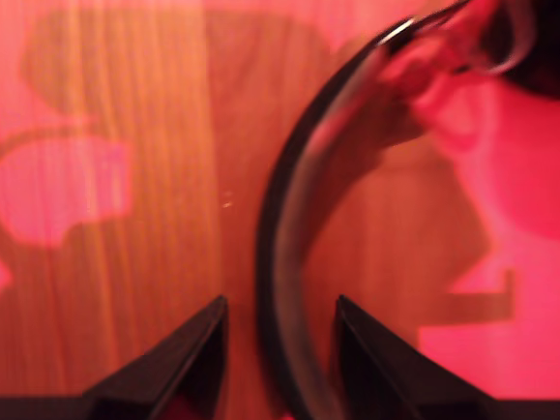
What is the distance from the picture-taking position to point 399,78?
0.15 m

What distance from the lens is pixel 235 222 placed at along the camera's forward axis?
141mm

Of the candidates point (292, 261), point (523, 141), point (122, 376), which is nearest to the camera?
point (122, 376)

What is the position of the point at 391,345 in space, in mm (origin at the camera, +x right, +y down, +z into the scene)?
(25, 30, 99)

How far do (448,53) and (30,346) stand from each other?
0.16 meters

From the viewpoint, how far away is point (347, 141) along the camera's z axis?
14.6cm

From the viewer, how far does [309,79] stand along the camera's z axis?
14.3cm

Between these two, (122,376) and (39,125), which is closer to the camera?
(122,376)

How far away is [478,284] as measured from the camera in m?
0.15

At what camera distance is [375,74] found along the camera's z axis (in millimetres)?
137

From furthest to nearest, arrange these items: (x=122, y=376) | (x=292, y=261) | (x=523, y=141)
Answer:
(x=523, y=141) > (x=292, y=261) > (x=122, y=376)

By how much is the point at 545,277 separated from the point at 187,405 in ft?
0.43

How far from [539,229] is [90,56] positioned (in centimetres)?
15.9

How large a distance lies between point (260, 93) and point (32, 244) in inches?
3.32

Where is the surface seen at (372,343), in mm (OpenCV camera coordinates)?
(21, 30, 100)

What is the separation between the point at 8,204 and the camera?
0.13 m

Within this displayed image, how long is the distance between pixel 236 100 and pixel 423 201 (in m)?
0.07

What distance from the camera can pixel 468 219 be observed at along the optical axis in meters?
0.15

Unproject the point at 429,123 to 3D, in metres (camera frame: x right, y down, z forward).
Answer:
(0.050, -0.029, 0.149)

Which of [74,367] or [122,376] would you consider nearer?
[122,376]

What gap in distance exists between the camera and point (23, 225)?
0.437 ft

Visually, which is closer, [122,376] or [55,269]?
[122,376]

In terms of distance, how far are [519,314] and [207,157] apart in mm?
122
